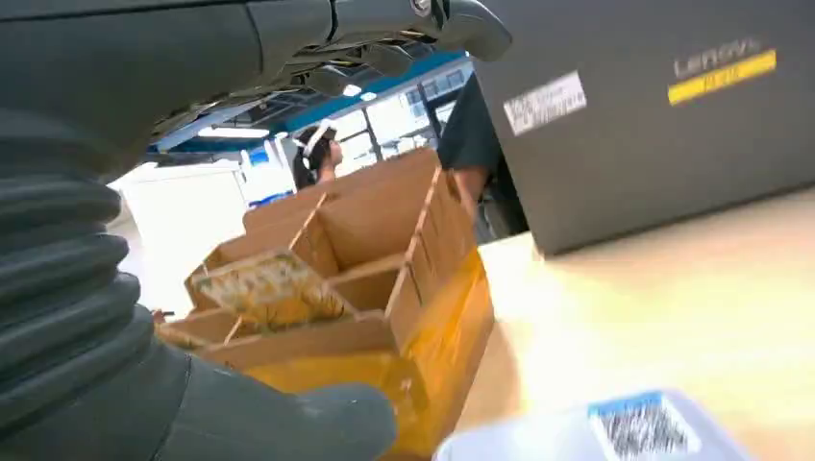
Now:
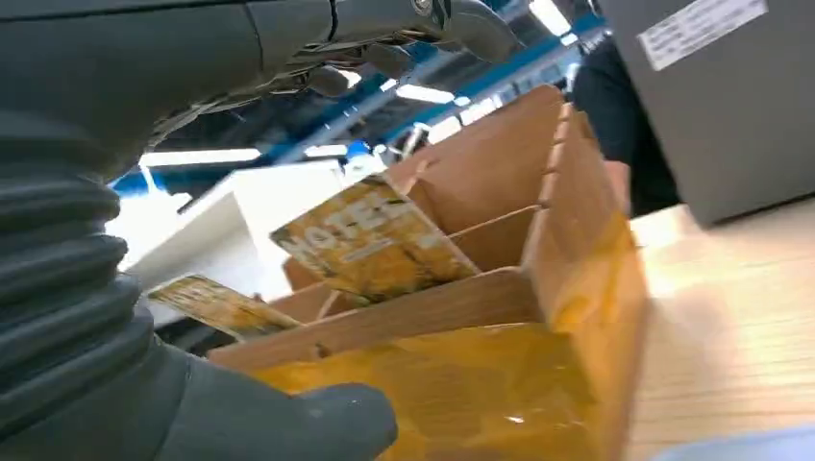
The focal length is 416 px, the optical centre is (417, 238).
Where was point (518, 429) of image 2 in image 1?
hidden
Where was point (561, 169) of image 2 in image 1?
[424, 231]
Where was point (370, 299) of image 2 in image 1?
[271, 329]
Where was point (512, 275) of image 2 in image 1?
[377, 320]
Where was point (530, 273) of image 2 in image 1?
[390, 319]
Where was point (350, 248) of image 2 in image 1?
[259, 295]
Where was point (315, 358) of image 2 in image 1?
hidden
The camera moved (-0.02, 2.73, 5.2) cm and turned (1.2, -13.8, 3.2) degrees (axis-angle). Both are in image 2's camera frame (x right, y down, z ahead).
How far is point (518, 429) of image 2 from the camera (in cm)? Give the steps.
Match in image 1: hidden, so can't triangulate
Depth by eye ≈ 12.8 cm
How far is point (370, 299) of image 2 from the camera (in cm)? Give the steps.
Match in image 1: (271, 329)
Lens distortion: small
Without the rotation = (271, 329) rotated by (-1.2, 13.8, -3.2) degrees = (381, 338)
Disparity in y = 338 - 299 = 39 px
Pixels from centre = 338 - 238 = 100 px
Depth = (focal length * move down - pixels from centre * move ahead) / disparity = (416 * 2.73 - 100 * 5.2) / 39 = (1135.68 - 520) / 39 = 615.68 / 39 = 15.8 cm
